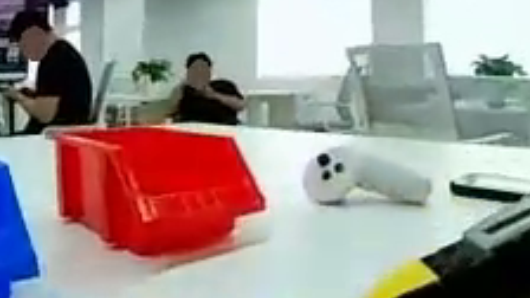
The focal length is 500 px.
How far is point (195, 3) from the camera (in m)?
6.205
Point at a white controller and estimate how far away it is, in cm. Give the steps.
Position in the image: (344, 169)
Endpoints: (304, 174), (422, 177)
Size in pixels = √((422 − 304)² + (177 − 174)²) = 118 px
True size ≈ 12.0 cm
Depth = focal length × true size / size in pixels = 500 × 12.0 / 118 = 50.8 cm
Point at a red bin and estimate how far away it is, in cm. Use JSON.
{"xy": [107, 192], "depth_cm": 35.9}
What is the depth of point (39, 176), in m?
0.613
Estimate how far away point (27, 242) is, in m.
0.242
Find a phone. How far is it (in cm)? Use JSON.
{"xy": [479, 185], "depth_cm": 49.0}
